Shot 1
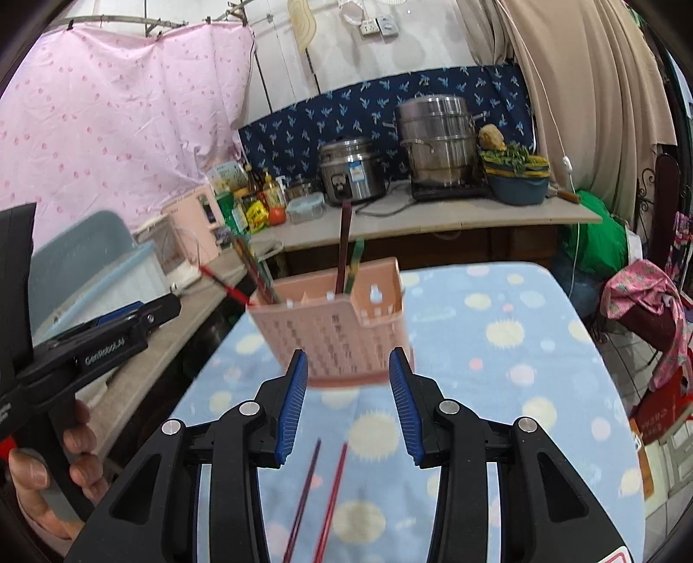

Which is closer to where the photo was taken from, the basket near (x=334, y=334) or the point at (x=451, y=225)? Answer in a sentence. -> Of the basket near (x=334, y=334) and the point at (x=451, y=225), the camera is closer to the basket near (x=334, y=334).
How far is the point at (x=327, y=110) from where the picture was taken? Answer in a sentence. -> Relative to the camera, the point at (x=327, y=110) sits at a depth of 1038 millimeters.
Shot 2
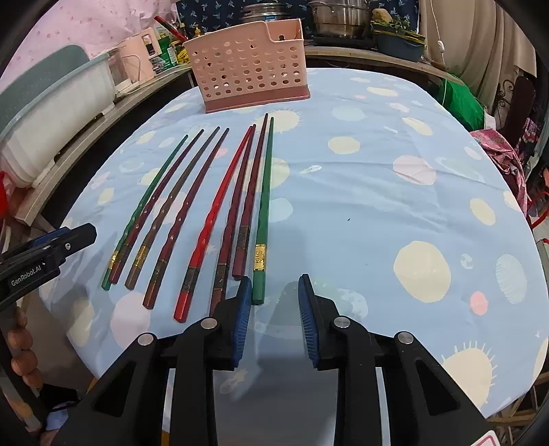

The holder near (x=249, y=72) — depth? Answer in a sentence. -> Along the camera's viewing axis, the holder near (x=249, y=72) is 260 millimeters out.
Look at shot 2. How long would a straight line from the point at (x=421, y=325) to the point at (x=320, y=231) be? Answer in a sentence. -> A string stretched from the point at (x=421, y=325) to the point at (x=320, y=231) would measure 95 millimeters.
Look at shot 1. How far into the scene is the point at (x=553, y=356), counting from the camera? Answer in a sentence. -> The point at (x=553, y=356) lies at roughly 281 millimeters from the camera.
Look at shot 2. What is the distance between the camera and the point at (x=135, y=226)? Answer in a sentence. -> Looking through the camera, the point at (x=135, y=226) is about 182 millimeters away.
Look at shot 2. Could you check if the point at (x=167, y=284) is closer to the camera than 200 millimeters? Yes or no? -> yes
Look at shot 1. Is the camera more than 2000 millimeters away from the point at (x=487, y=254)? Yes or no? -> no
